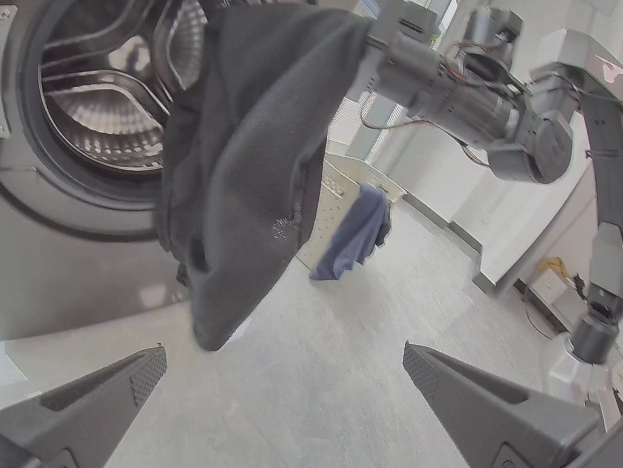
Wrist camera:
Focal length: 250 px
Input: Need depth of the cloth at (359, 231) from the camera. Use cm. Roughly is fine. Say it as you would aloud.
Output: seventy-two centimetres
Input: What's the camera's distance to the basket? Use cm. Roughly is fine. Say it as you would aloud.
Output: seventy-six centimetres
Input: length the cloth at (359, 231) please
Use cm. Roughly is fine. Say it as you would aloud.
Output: twenty-nine centimetres
